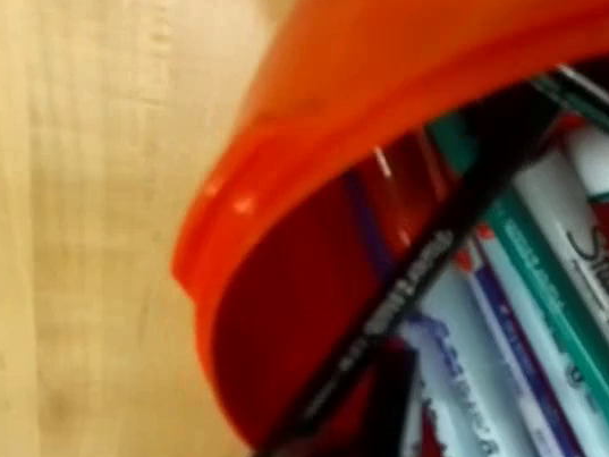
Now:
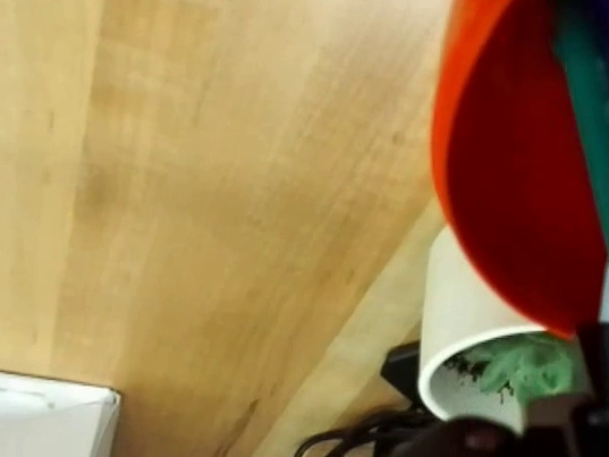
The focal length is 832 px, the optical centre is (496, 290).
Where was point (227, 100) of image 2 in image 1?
[167, 317]
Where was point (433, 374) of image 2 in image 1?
out of view
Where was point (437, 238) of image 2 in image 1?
hidden
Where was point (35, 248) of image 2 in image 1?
out of view
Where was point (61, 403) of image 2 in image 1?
out of view
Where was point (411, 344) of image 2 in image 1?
out of view
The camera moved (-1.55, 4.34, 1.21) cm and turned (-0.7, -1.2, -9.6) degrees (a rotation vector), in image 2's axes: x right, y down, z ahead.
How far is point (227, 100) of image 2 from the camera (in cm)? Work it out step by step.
Same point in image 1: (167, 317)
Lens distortion: small
Corrected for the turn = (167, 317) rotated by (0.7, 1.2, 9.6) degrees = (188, 253)
Shift in y = 253 − 100 = 153 px
Pixels from centre = 253 − 290 = -37 px
Depth = (focal length × move down − pixels from centre × move ahead) ÷ shift = (832 × 4.34 − (-37) × 1.21) ÷ 153 = (3610.88 − (-44.77)) ÷ 153 = 3655.65 ÷ 153 = 23.9 cm
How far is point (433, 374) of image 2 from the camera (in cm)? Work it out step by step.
Same point in image 1: out of view, so can't triangulate
Depth ≈ 27.2 cm
